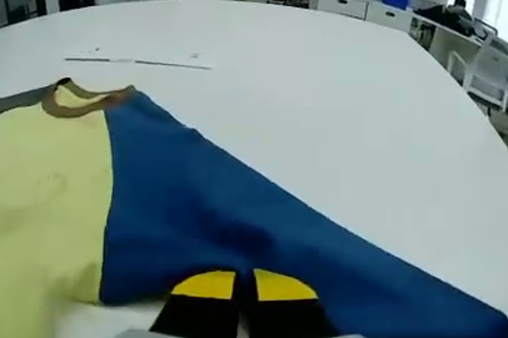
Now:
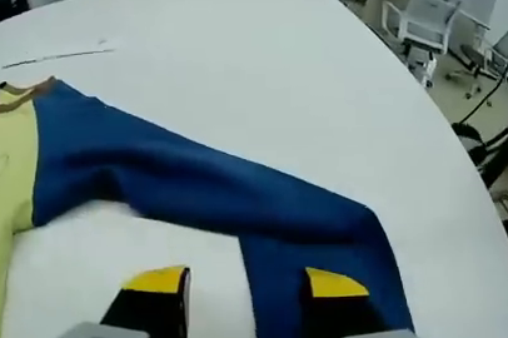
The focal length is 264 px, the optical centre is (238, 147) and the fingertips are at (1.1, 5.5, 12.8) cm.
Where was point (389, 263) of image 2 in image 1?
out of view
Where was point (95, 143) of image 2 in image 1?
[198, 196]
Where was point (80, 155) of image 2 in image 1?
[177, 211]
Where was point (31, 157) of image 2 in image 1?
[102, 190]
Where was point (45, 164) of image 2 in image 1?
[122, 207]
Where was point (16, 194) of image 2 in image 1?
[75, 244]
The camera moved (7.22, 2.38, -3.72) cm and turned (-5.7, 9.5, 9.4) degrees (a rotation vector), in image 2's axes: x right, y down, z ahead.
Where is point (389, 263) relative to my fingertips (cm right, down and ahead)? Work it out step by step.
Match in image 1: out of view, so can't triangulate
Depth by eye ≈ 13.3 cm
Right of the camera ≈ 9.3 cm
Down from the camera ≈ 7.2 cm
From the fingertips = (right, down, depth) − fingertips = (9.3, 7.2, 13.3) − (1.1, 5.5, 12.8) = (8.2, 1.7, 0.5) cm
Between the fingers? no
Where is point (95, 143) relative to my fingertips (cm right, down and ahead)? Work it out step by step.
Match in image 1: (198, 196)
Lens distortion: too large to triangulate
Depth by eye ≈ 20.0 cm
Right of the camera ≈ -12.1 cm
Down from the camera ≈ -0.3 cm
From the fingertips = (right, down, depth) − fingertips = (-12.1, -0.3, 20.0) − (1.1, 5.5, 12.8) = (-13.2, -5.8, 7.2) cm
Between the fingers? no
